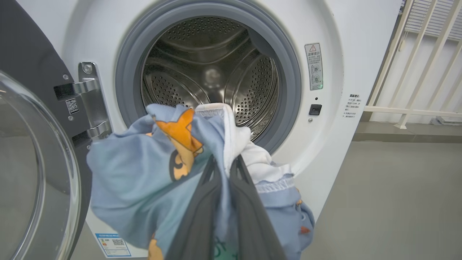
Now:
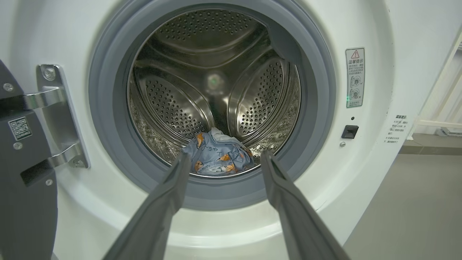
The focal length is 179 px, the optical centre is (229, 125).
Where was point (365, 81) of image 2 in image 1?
[323, 69]
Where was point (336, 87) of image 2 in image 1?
[300, 74]
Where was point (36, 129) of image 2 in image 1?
[81, 108]
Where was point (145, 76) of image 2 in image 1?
[151, 72]
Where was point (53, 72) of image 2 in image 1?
[90, 67]
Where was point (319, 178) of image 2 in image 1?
[294, 149]
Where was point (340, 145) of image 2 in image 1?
[308, 121]
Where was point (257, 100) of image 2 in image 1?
[250, 92]
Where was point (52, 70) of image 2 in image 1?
[90, 66]
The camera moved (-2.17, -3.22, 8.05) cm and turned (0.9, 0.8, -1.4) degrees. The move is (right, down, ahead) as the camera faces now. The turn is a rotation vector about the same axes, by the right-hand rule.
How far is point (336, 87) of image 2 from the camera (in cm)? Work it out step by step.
Match in image 1: (300, 74)
Lens distortion: small
Without the rotation = (300, 74) rotated by (-0.9, -0.8, 1.4) degrees = (298, 79)
Shift in x = 298 − 336 = -38 px
Pixels from centre = 298 − 229 = 69 px
Depth = (focal length × move right − pixels from centre × move ahead) / shift = (179 × (-2.17) − 69 × 8.05) / (-38) = (-388.43 − 555.45) / (-38) = -943.88 / (-38) = 24.8 cm
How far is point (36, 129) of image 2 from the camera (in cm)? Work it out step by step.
Match in image 1: (81, 108)
Lens distortion: too large to triangulate
Depth ≈ 18.1 cm
